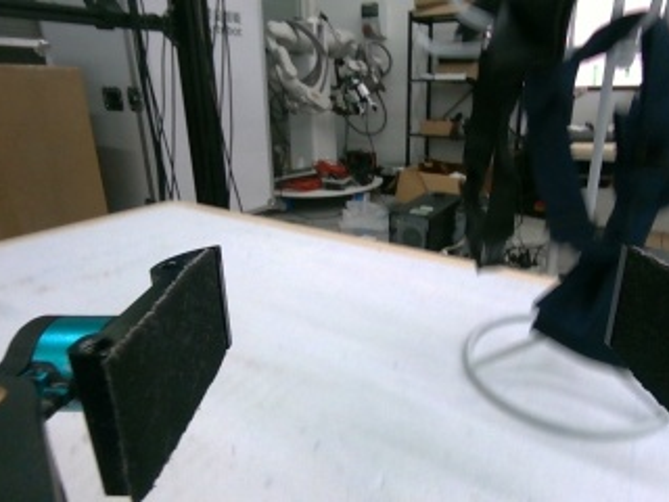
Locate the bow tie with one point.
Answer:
[661,157]

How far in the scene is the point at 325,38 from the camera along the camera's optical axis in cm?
308.6

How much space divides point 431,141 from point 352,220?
1.088 metres

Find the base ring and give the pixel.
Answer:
(513,408)

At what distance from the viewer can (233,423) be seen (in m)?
0.269

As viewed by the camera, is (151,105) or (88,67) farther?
(88,67)

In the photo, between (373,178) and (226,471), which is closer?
(226,471)

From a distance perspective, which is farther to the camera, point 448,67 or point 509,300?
point 448,67

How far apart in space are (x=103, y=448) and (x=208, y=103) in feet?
4.912

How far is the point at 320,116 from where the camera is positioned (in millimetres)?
3192

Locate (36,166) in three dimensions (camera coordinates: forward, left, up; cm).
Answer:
(178.1, 110.9, 31.7)

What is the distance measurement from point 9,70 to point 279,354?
1.869 metres

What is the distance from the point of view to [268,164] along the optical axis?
271.5 cm

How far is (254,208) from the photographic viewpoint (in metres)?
2.706

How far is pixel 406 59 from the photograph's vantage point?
3.386 meters

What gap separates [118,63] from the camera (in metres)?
2.106

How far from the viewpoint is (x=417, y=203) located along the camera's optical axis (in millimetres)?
1816

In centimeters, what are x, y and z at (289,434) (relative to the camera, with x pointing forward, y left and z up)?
(25.8, 2.5, -10.3)

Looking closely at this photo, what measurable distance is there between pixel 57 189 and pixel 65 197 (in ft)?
0.147
